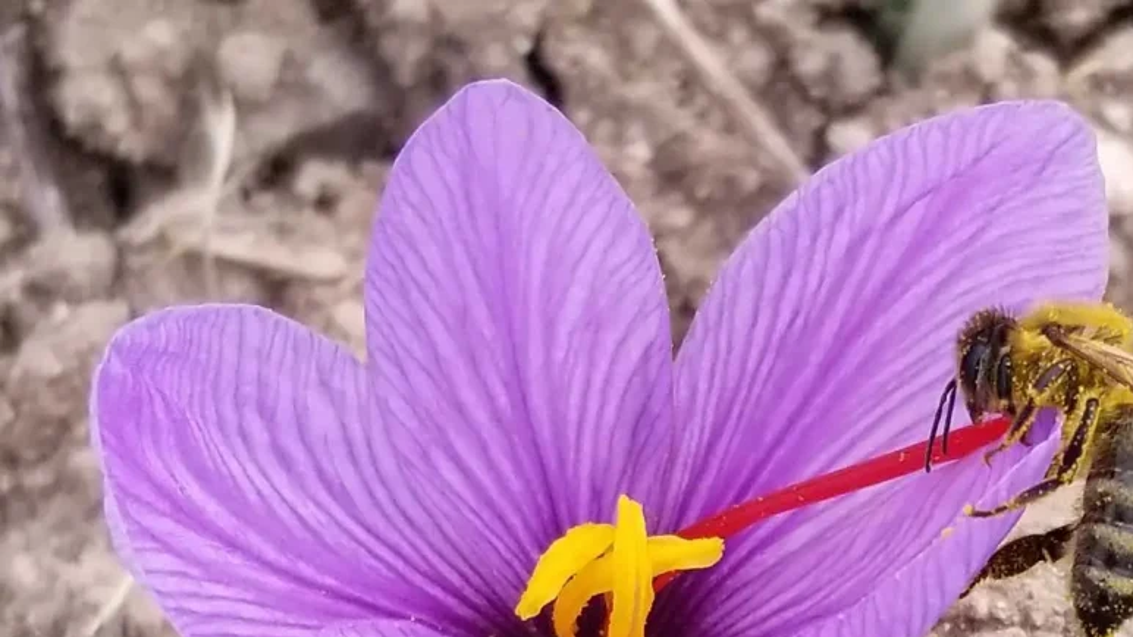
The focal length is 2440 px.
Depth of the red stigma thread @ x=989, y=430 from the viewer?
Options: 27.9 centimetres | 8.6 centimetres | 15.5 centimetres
8.6 centimetres
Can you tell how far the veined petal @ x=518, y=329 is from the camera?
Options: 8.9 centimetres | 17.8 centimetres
8.9 centimetres
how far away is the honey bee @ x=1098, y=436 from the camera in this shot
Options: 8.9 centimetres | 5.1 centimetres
8.9 centimetres
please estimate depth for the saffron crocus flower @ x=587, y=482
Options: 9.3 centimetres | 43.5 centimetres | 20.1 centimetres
9.3 centimetres
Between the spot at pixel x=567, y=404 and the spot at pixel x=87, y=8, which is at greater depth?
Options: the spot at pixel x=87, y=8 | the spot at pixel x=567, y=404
the spot at pixel x=87, y=8
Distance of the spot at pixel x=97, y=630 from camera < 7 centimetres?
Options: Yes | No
No
